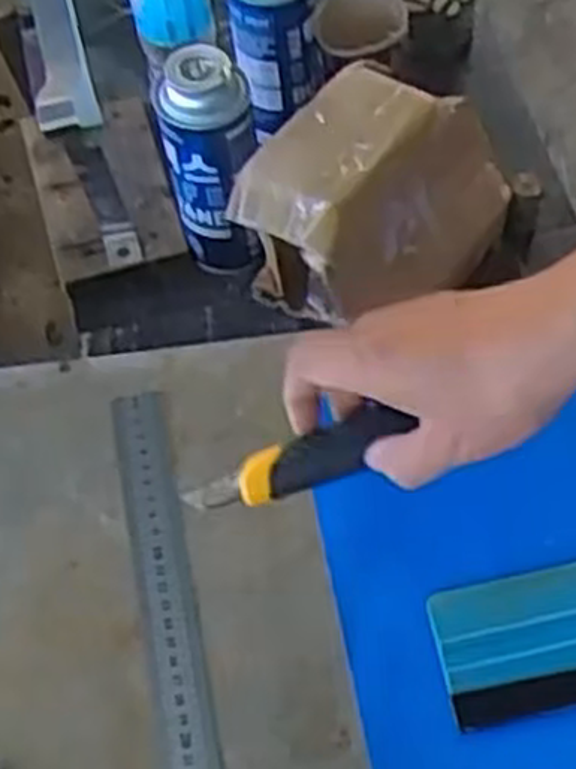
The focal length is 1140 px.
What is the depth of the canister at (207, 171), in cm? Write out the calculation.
Endpoints: (190, 44), (232, 273)
Actual size ≈ 16.8 cm
Size in pixels = √((232 − 190)² + (273 − 44)²) = 233 px
Distance = focal length × actual size / size in pixels = 1140 × 16.8 / 233 = 82.2 cm
